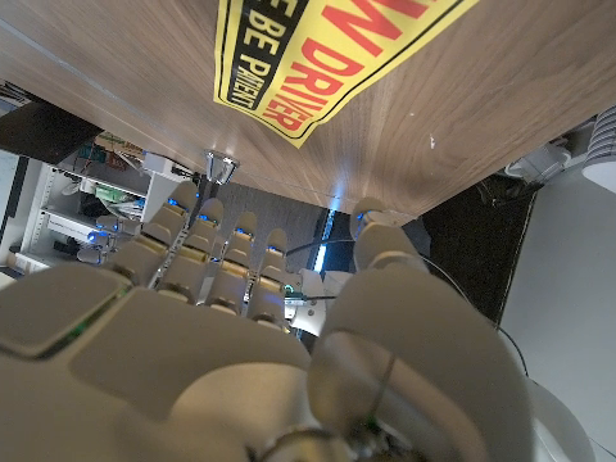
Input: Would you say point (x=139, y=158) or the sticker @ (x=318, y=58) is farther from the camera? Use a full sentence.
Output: Between point (x=139, y=158) and the sticker @ (x=318, y=58), the greater distance from the camera belongs to point (x=139, y=158).
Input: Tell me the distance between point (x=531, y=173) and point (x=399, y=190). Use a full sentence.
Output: In the real scene, point (x=531, y=173) and point (x=399, y=190) are separated by 141.9 cm, point to point.
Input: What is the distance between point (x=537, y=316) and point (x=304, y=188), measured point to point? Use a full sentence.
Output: Point (x=304, y=188) lies at a distance from point (x=537, y=316) of about 149.2 cm.
